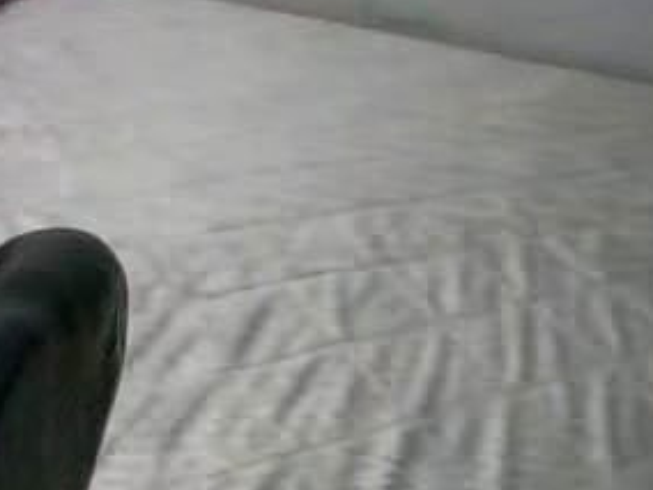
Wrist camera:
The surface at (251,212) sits 898 mm from the camera.
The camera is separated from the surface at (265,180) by 957 mm.
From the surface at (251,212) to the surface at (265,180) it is 69 mm.
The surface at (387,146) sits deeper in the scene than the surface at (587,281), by 208 mm.
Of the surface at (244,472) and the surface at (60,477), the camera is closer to the surface at (60,477).
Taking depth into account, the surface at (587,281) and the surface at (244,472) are 399 mm apart.
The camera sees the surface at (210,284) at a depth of 786 mm.
